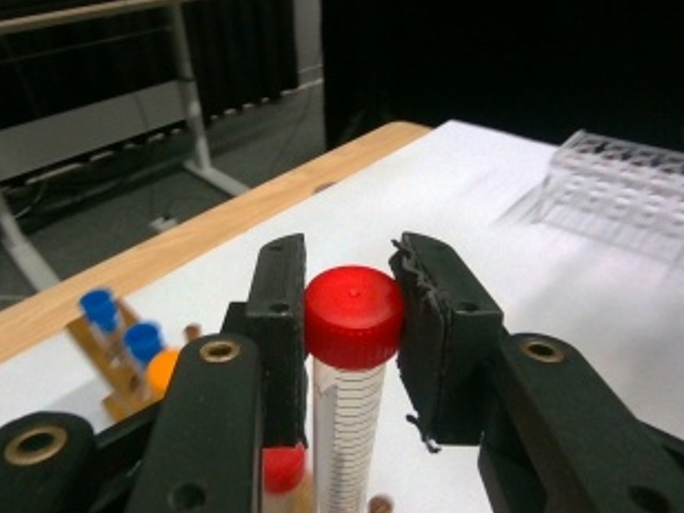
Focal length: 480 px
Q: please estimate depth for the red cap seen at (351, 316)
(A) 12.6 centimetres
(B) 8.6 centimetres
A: B
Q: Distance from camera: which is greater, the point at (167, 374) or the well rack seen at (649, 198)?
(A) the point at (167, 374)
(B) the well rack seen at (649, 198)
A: B
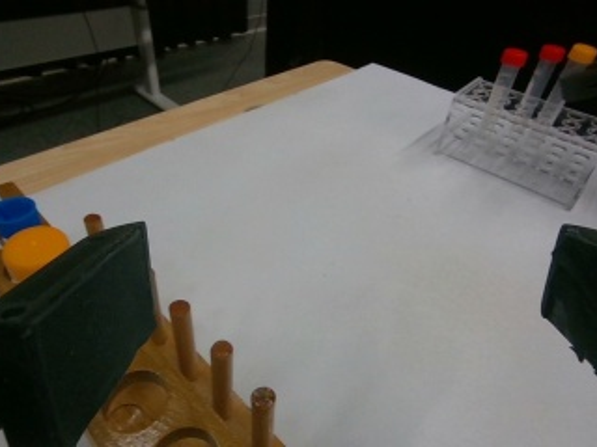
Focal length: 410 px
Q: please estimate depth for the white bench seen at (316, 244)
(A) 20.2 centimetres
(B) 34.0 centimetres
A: B
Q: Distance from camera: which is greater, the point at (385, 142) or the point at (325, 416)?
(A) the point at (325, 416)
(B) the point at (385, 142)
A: B
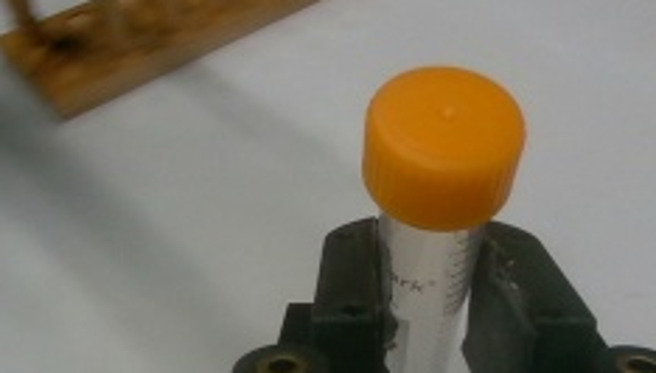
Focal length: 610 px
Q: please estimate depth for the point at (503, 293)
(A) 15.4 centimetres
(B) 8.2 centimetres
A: B
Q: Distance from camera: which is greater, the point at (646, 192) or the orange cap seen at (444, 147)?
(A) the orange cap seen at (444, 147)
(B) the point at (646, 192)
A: B
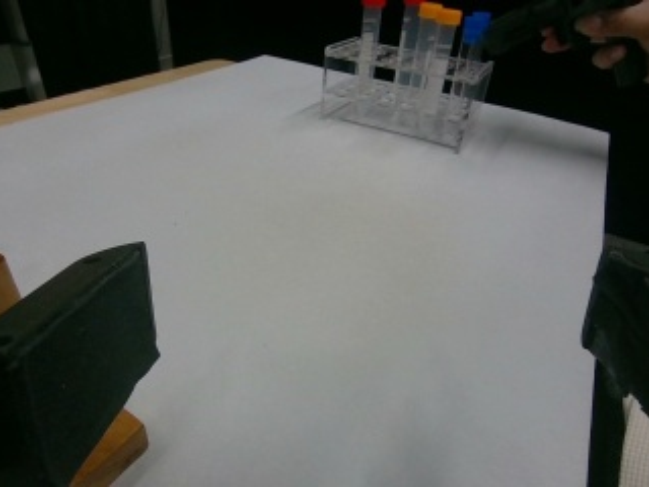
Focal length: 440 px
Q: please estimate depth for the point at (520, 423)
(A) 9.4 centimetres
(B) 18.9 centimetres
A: B
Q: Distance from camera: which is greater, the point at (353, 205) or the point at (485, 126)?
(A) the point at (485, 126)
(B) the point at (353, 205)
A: A
